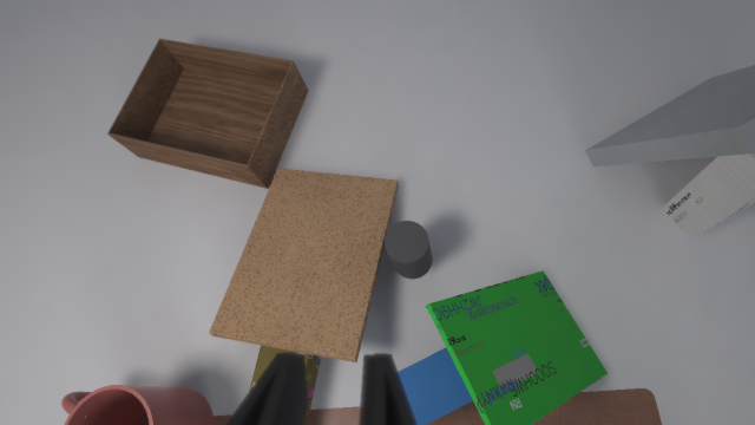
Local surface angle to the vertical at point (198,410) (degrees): 0
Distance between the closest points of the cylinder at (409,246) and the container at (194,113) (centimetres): 16
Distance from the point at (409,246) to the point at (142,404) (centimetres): 29
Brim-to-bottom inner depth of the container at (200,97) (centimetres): 5
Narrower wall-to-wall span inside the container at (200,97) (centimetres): 13
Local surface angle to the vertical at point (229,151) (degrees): 90
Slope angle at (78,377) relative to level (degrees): 0
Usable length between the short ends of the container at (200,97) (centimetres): 17
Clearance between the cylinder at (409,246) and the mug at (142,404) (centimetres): 22
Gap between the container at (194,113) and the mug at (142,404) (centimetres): 22
